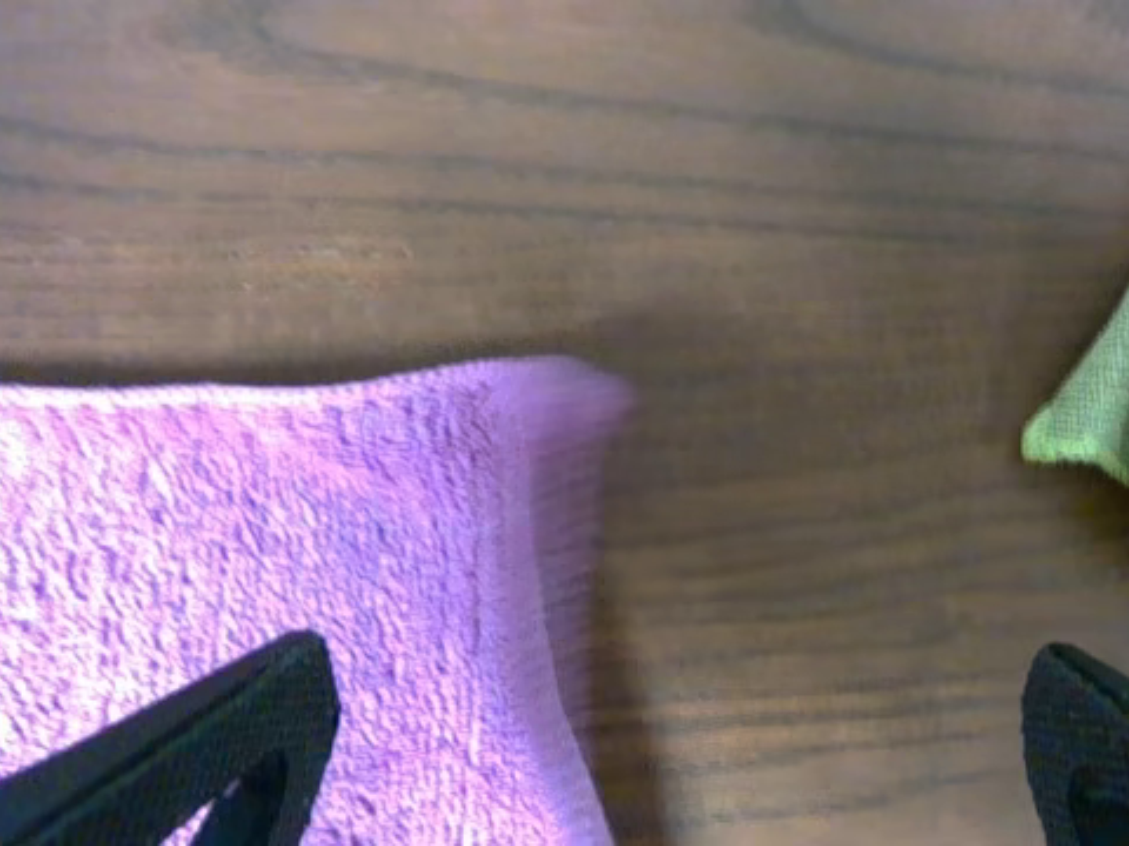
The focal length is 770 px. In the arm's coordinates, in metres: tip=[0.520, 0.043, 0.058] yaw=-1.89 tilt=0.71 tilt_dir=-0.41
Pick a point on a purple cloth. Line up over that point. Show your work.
Purple cloth: pixel (170, 520)
Spot straight below the gripper: (648, 676)
Gap right in the image ~ -0.099 m
Gap up in the image ~ 0.029 m
Image right, in the arm's axes = (cos(yaw), sin(yaw)) = (cos(-1.89), sin(-1.89)) = (-0.314, -0.949)
Image up, in the arm's axes = (-sin(yaw), cos(yaw)) = (0.949, -0.314)
Move = gap right * image right + gap up * image up = -0.099 * (-0.314, -0.949) + 0.029 * (0.949, -0.314) = (0.059, 0.085) m
New position = tip + move = (0.520, 0.043) + (0.059, 0.085) = (0.579, 0.128) m
Length of the move = sqrt(0.059**2 + 0.085**2) = 0.103 m
Lined up already (within 0.02 m)? 0.103 >= 0.02, so no
